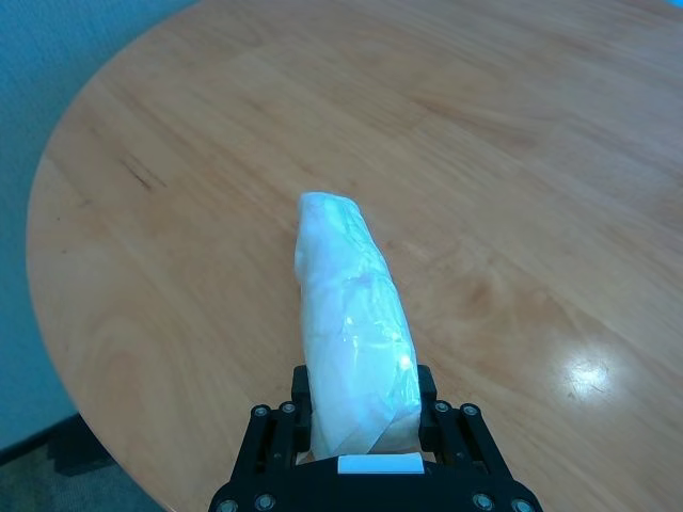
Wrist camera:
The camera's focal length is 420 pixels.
What is the distance between the camera and the surface at x=657, y=192? Tell me briefly.
Answer:
Somewhere near 26.4 centimeters.
Pick the farther one: the surface at x=24, y=331 or the surface at x=321, y=178. Tell me briefly.
Answer:
Farther: the surface at x=24, y=331
How far is the surface at x=360, y=44 from me, looking through this camera? Answer in a sentence.
Answer:
I'd estimate 37.0 centimeters.
